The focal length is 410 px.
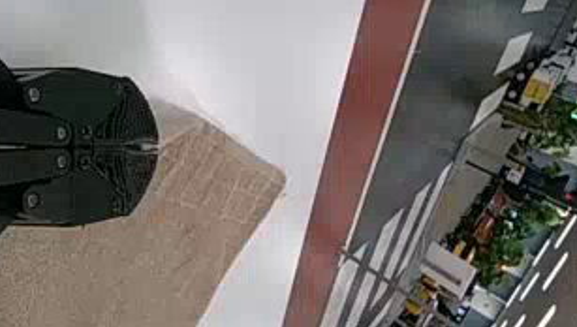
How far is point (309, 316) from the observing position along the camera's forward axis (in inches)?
158.93

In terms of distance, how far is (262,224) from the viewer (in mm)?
523

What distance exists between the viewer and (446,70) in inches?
153.48

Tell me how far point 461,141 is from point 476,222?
5732 mm

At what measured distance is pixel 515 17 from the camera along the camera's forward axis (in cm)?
544.5

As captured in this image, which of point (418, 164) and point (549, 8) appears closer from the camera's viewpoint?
point (418, 164)

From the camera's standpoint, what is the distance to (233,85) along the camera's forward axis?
0.370 meters

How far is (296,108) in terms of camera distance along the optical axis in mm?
456

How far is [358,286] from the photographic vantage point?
514.7 cm

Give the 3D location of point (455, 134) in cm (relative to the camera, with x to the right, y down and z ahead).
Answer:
(239.1, -42.0, 576.1)

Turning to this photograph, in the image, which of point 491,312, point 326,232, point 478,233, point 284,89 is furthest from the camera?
point 491,312

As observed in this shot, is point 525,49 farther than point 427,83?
Yes

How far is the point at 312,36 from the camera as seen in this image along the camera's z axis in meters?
0.416

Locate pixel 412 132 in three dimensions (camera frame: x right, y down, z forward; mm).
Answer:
(1222, -308, 3983)

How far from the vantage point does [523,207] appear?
1248.8 centimetres

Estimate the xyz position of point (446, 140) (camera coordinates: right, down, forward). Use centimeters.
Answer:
(211.0, -31.7, 539.4)

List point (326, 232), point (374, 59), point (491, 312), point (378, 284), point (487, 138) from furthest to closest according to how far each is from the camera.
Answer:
1. point (491, 312)
2. point (487, 138)
3. point (378, 284)
4. point (326, 232)
5. point (374, 59)

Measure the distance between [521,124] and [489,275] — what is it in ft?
13.516

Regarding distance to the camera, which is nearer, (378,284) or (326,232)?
(326,232)

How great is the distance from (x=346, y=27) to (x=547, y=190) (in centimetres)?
656.1

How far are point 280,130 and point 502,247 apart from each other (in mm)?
11671

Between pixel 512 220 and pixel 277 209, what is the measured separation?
44.655 feet

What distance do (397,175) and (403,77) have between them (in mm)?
1445
